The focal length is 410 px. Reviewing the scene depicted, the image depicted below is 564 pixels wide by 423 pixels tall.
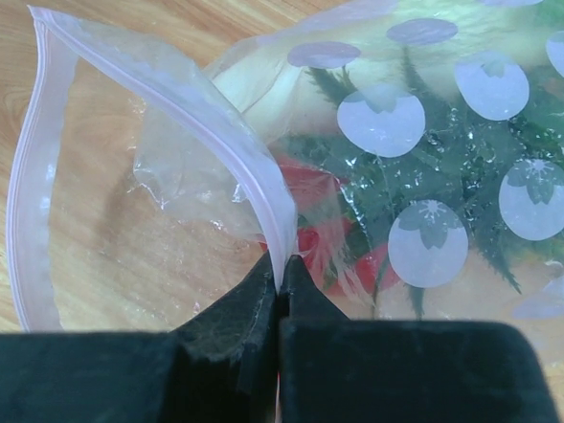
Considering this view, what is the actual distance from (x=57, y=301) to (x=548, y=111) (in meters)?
0.25

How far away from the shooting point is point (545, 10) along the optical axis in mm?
164

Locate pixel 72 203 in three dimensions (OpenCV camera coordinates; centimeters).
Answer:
(-11.5, -0.4, 23.0)

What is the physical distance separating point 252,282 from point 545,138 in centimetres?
11.6

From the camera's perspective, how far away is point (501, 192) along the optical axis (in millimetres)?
139

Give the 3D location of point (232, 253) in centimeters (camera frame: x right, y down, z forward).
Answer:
(-2.8, 2.3, 23.2)

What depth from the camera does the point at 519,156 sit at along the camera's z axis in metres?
0.14

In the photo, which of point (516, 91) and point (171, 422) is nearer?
point (171, 422)

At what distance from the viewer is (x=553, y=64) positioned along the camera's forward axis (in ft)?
0.49

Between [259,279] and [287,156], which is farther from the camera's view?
[287,156]

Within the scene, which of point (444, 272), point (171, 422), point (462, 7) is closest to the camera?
point (171, 422)

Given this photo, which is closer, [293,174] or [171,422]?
[171,422]

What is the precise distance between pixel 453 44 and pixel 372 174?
0.222 ft

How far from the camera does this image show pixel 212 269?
231 mm

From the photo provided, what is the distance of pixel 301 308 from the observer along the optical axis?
0.09 metres

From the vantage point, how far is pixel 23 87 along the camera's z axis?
234mm

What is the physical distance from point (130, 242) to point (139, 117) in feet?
0.23

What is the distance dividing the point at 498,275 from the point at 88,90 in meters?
0.23

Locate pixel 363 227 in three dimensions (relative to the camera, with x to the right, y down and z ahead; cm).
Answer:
(2.8, 0.5, 13.9)

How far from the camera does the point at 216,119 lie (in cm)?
12.8

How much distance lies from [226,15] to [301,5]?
0.05 meters

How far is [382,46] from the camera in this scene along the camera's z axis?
162mm

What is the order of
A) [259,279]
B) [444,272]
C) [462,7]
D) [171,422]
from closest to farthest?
[171,422]
[259,279]
[444,272]
[462,7]
